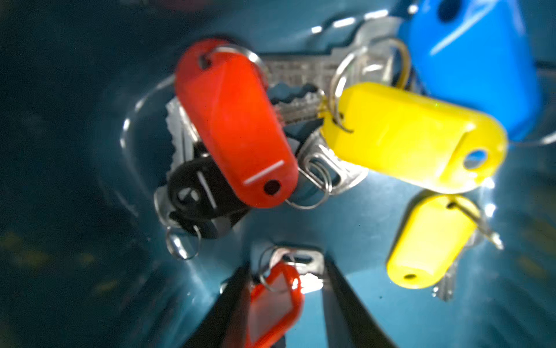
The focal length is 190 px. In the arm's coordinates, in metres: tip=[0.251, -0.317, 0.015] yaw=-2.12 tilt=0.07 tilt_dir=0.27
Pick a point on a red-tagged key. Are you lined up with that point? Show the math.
Red-tagged key: at (277, 304)
Spot straight below the gripper: (282, 278)
Gap right in the picture ≈ -0.002 m
Gap up in the picture ≈ 0.003 m
Picture right, in the arm's axes = (cos(yaw), sin(yaw)) = (cos(-2.12), sin(-2.12)) = (-0.522, -0.853)
Picture up, in the arm's axes = (-sin(yaw), cos(yaw)) = (0.853, -0.522)
Move = gap right · picture right + gap up · picture up = -0.002 · (-0.522, -0.853) + 0.003 · (0.853, -0.522) = (0.004, 0.000) m
Target = tip + move = (0.251, -0.317) + (0.004, 0.000) = (0.255, -0.317) m
Distance to move = √(0.004² + 0.000²) = 0.004 m
Lined up (within 0.02 m)? 0.004 < 0.02, so yes
